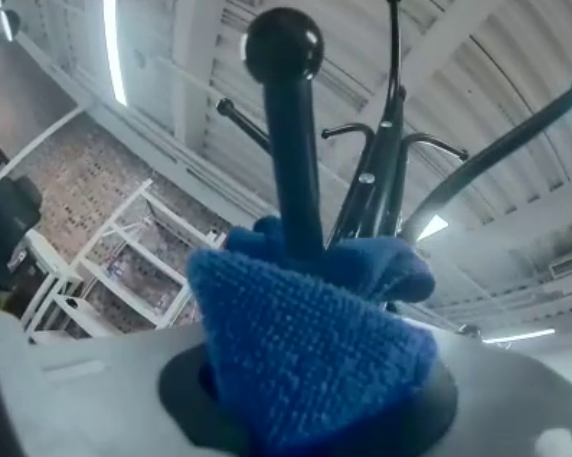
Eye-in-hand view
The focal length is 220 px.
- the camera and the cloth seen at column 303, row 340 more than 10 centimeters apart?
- no
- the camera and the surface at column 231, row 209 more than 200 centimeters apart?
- yes
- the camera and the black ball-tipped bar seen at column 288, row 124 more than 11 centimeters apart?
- no
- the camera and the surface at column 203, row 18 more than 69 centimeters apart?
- yes
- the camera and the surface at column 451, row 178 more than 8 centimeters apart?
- yes
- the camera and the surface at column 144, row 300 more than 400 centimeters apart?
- no
